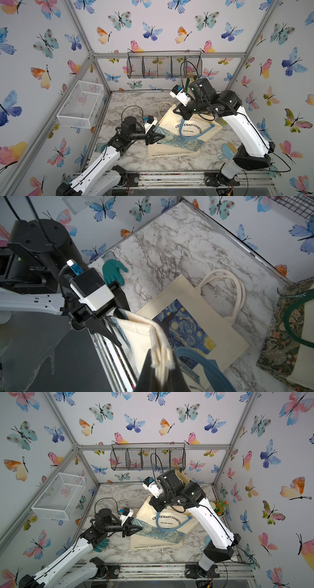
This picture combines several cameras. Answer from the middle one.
Left or right: where is the starry-print tote at (183, 330) relative to the jaws? -> right
15 centimetres forward along the gripper axis — would that still leave it short of the starry-print tote at (183, 330)? -> yes
